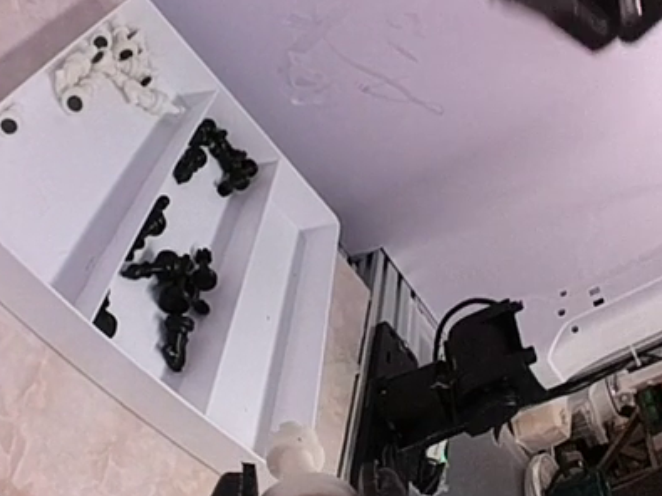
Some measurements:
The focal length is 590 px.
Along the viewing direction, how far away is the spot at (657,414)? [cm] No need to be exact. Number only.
336

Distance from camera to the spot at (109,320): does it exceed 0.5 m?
no

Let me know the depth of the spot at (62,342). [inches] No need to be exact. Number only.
10

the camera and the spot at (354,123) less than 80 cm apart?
yes

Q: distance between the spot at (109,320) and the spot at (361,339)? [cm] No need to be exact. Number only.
31

